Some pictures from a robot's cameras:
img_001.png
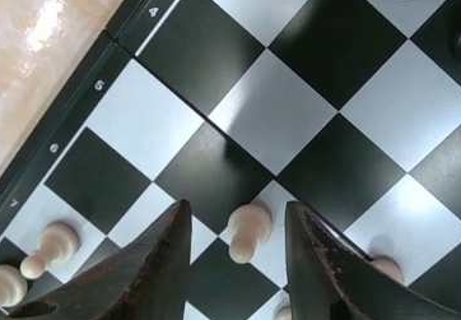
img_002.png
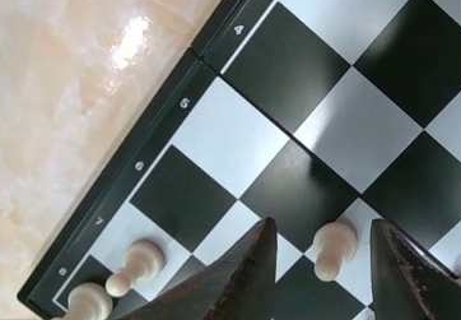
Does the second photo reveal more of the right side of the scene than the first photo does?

no

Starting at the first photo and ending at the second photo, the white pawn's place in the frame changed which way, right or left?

right

